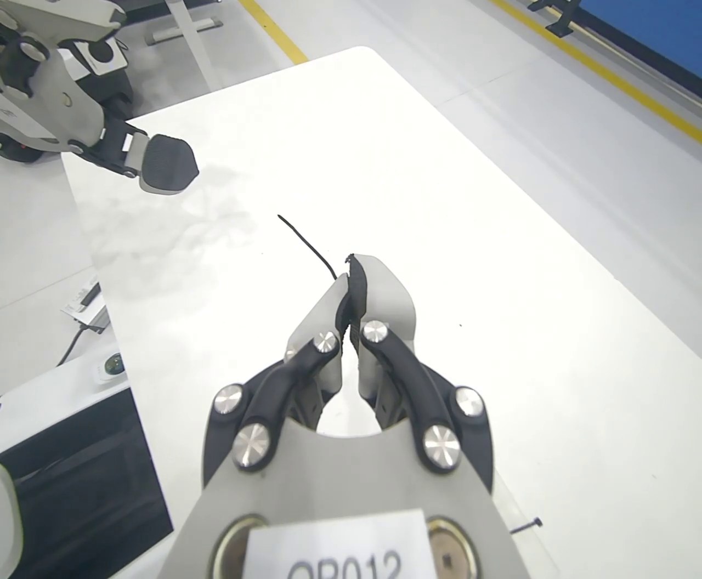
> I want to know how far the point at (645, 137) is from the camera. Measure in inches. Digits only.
50.8
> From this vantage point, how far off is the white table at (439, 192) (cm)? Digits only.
38.0
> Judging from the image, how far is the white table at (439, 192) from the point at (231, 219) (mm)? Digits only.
311
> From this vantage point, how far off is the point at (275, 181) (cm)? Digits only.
37.6
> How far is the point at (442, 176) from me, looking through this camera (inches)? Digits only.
15.4
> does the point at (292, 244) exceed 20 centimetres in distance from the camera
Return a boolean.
True
